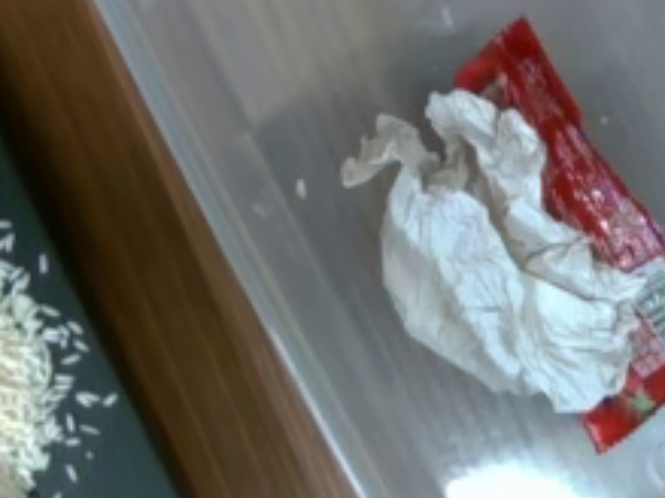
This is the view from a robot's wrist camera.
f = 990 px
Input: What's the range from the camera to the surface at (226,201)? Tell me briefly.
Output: 0.259m.
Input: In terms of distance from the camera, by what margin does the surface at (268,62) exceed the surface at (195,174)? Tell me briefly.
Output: The gap is 0.104m.
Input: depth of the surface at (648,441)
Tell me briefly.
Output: 0.343m, roughly.
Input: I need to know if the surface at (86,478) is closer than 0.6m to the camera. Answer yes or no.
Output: Yes.
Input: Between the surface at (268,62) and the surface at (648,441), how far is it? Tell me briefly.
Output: Somewhere around 0.192m.
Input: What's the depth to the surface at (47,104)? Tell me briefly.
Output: Its depth is about 0.373m.
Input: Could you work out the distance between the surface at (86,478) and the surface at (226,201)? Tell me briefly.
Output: I get 0.147m.
